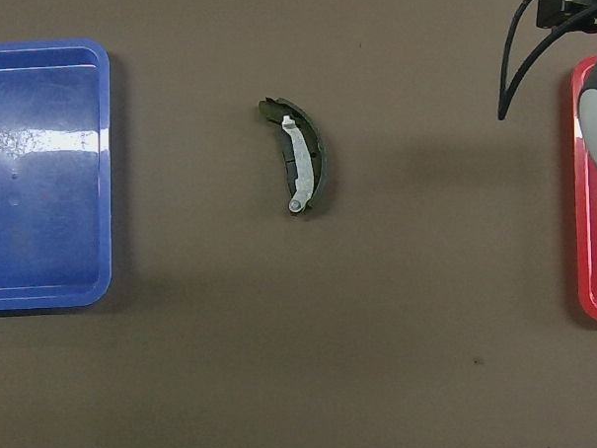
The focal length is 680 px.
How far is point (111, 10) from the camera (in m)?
0.89
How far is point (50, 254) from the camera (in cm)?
84.4
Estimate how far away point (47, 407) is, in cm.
81.8
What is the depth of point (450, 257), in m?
0.85
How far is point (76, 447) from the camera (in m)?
0.82
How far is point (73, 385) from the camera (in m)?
0.83
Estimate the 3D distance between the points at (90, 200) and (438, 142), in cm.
44.7
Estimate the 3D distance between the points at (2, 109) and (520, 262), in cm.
69.1
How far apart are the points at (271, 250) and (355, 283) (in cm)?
11.3
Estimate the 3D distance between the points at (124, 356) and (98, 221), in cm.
17.1
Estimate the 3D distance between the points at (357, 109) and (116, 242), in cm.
34.4
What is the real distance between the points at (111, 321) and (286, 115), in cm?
33.6
